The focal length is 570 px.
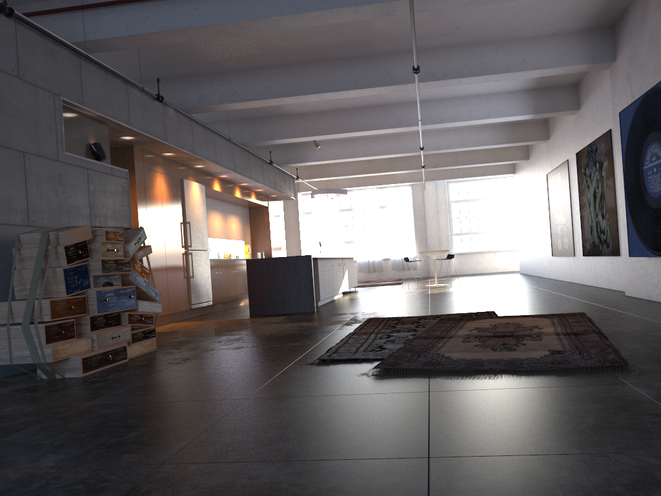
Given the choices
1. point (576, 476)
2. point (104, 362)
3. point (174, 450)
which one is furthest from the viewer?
point (104, 362)

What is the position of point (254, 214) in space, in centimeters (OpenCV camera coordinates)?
(-272, -123, 1541)

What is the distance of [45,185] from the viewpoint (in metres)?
5.64

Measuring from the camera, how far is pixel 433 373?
384cm

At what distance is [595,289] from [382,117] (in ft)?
17.4

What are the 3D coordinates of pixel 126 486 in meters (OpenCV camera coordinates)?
(-0.86, 0.85, 2.15)

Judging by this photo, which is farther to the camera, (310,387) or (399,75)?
(399,75)

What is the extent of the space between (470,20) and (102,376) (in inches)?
253

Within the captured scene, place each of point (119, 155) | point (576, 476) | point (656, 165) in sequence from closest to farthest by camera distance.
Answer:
point (576, 476)
point (656, 165)
point (119, 155)

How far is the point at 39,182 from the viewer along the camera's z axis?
18.2 ft

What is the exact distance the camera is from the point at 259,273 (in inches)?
382

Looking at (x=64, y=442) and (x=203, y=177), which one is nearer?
(x=64, y=442)

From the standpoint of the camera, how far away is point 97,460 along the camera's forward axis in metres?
2.48

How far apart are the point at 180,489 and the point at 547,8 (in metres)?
7.60

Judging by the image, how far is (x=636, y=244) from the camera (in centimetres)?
802

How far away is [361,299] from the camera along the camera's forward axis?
11.8 metres

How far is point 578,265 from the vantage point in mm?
12156

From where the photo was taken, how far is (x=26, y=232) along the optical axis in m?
5.32

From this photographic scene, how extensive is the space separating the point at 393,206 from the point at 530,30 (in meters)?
14.9

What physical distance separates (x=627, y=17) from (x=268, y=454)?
796 cm

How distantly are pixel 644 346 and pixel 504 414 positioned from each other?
2130 millimetres

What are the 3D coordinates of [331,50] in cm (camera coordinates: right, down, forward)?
(-35, -314, 854)

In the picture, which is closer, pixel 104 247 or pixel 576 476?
pixel 576 476
